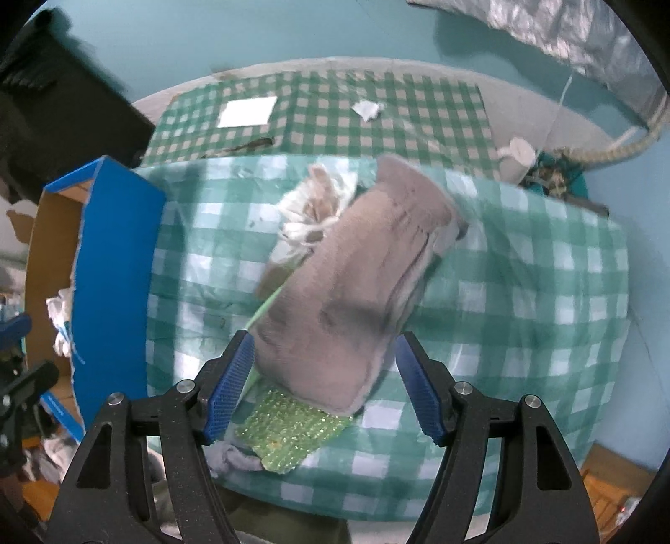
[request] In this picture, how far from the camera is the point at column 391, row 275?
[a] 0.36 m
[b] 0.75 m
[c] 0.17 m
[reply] [c] 0.17 m
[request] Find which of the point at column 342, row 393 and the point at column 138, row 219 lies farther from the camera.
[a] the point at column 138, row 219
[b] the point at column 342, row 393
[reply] [a] the point at column 138, row 219
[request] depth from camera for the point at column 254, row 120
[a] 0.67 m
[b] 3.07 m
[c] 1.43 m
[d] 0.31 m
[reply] [a] 0.67 m
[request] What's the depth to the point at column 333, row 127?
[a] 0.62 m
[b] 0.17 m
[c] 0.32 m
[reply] [a] 0.62 m
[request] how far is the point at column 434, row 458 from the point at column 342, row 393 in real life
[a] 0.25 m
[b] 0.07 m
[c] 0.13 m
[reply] [c] 0.13 m
